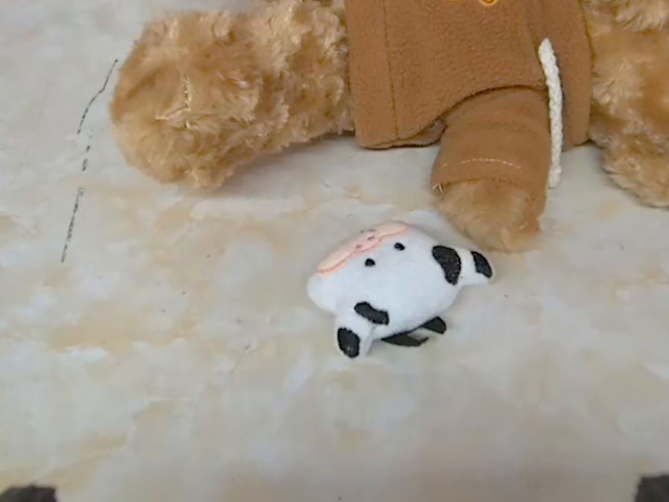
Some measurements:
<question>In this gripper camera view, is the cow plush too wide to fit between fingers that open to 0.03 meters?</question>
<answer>Yes</answer>
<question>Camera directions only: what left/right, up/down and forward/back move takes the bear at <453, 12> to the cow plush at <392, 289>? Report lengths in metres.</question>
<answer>Left by 0.029 meters, down by 0.104 meters, back by 0.035 meters</answer>
